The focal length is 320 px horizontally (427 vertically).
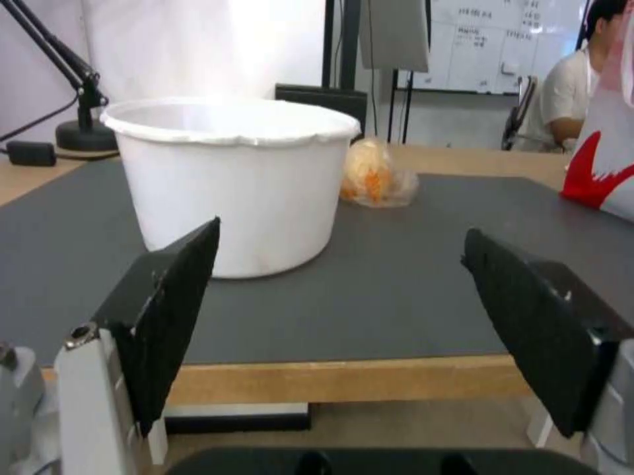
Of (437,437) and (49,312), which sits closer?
(49,312)

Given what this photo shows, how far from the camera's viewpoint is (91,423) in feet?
0.201

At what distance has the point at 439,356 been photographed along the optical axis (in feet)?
0.746

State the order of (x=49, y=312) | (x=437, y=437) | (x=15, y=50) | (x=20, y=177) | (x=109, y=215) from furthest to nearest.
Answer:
(x=437, y=437) > (x=15, y=50) > (x=20, y=177) > (x=109, y=215) > (x=49, y=312)

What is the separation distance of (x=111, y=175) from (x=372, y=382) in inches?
17.47

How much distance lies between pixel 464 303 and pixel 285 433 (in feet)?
3.153

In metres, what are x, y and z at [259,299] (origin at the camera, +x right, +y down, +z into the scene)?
(-0.046, 0.037, 0.259)

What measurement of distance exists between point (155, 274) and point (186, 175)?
15.6 centimetres

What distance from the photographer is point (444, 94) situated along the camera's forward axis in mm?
2925

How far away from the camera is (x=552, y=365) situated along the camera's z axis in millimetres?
86

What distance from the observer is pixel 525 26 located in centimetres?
272.4

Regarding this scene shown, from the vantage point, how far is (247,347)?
0.219 m

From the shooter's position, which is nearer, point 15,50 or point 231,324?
point 231,324

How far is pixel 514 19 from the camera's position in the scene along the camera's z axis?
269.9 centimetres

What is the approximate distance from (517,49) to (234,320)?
11.055 feet

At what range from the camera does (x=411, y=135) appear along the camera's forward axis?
298.4cm

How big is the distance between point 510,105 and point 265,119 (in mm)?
3301

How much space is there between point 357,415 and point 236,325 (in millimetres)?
1047

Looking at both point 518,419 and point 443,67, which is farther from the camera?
point 443,67

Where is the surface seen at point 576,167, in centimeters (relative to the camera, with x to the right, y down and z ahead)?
(40.5, -8.2, 49.5)

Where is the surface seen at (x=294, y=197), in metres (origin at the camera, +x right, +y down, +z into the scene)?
(-0.018, -0.025, 0.262)

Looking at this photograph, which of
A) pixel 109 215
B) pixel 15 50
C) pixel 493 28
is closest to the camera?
pixel 109 215

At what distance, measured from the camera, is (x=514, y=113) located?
7.262 ft
